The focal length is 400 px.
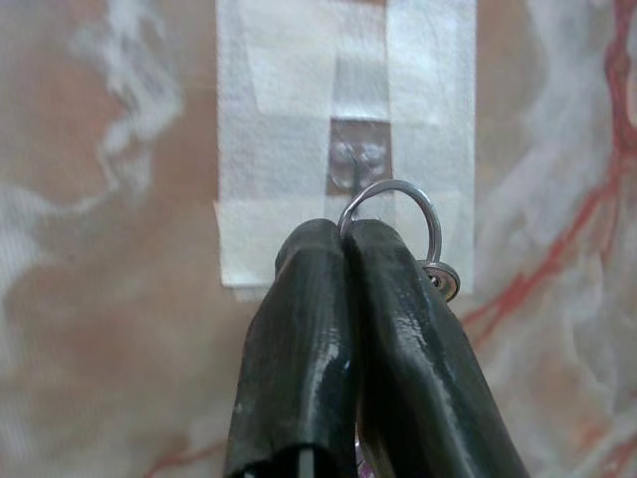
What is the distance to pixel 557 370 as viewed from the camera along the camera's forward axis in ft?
0.562

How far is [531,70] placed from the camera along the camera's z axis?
0.136 meters

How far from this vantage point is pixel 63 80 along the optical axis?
9.6 cm

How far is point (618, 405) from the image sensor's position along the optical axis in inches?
7.43

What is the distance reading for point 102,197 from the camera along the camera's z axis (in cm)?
10.4

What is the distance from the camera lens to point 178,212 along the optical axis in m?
0.111

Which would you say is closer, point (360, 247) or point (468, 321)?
point (360, 247)

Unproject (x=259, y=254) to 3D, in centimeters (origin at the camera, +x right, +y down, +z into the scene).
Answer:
(-1.8, 0.7, 11.9)

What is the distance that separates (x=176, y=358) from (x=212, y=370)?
12mm

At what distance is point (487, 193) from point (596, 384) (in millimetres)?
116

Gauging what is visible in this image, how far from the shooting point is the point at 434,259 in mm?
136

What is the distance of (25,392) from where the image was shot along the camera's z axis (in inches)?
4.18

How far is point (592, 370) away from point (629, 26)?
0.467 ft

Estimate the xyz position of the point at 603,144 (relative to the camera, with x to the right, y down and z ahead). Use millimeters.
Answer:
(111, -33, 153)

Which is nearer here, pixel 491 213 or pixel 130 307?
pixel 130 307

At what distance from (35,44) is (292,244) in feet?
0.252

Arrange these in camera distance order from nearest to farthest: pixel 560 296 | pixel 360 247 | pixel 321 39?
pixel 360 247 < pixel 321 39 < pixel 560 296
